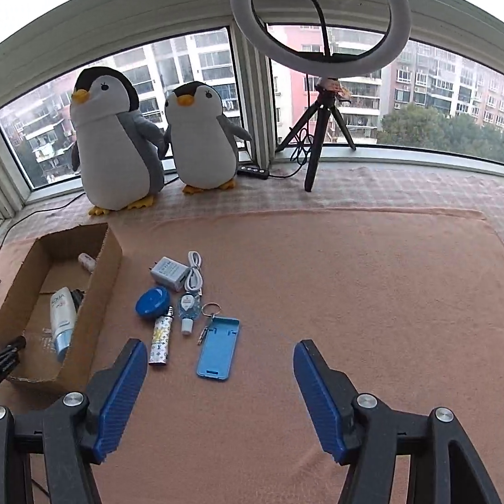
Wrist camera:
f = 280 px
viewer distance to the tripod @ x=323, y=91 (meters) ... 0.395
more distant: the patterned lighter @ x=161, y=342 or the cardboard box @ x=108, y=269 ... cardboard box
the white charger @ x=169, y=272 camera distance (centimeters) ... 38.5
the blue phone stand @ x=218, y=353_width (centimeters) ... 4.2
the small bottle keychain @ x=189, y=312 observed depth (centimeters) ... 34.9
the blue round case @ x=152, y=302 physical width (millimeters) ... 51
